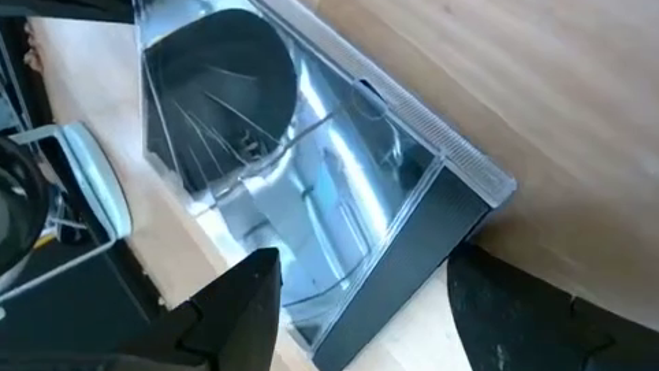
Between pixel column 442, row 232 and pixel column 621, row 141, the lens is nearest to pixel column 621, row 141.
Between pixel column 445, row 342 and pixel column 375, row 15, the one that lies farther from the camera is pixel column 445, row 342.
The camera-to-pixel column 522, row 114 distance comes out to 8.7cm.
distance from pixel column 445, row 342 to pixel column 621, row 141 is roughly 7.6cm
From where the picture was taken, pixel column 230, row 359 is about 6.6cm away.
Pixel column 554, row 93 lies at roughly 8.0cm from the camera.
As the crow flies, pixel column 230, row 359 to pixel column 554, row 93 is 7.1cm.
